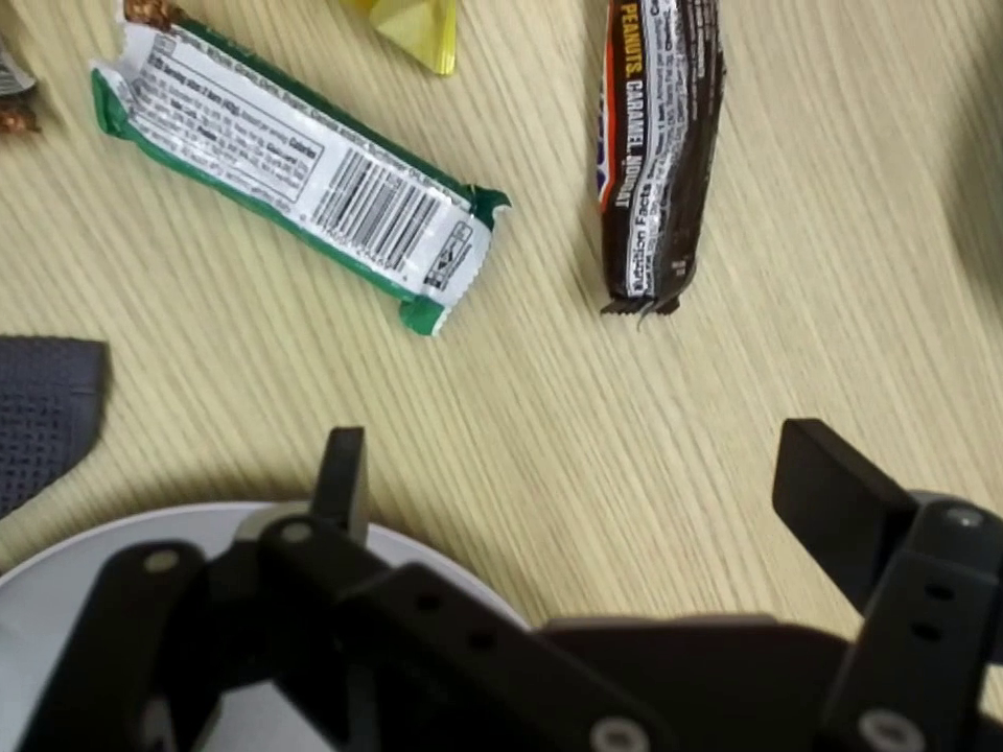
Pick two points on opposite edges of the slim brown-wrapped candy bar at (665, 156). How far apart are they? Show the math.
True size ≈ 3.6 cm
Opposite edges: (597, 150), (712, 161)
Size in the image = √((712 − 597)² + (161 − 150)²) = 116 px
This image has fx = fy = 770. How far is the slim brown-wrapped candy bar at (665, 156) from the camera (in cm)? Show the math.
Depth = focal length × true size / size in the image = 770 × 3.6 / 116 = 23.9 cm
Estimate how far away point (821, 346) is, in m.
0.269
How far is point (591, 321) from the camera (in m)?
0.263
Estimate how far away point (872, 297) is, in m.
0.266
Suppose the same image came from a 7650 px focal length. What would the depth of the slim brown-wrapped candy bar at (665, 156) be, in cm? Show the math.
Depth = focal length × true size / size in the image = 7650 × 3.6 / 116 = 237.4 cm
